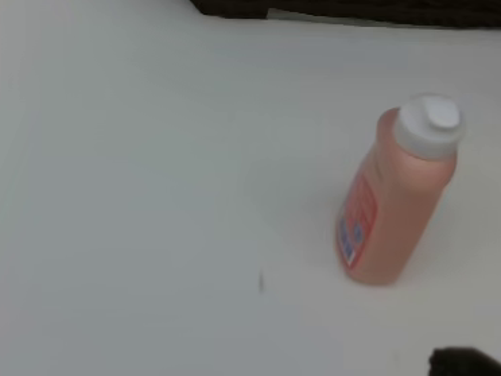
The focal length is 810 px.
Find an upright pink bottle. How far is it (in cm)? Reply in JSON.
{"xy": [397, 202], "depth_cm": 35.3}
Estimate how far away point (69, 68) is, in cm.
50.5
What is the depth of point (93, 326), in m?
0.40
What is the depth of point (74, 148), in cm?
46.5
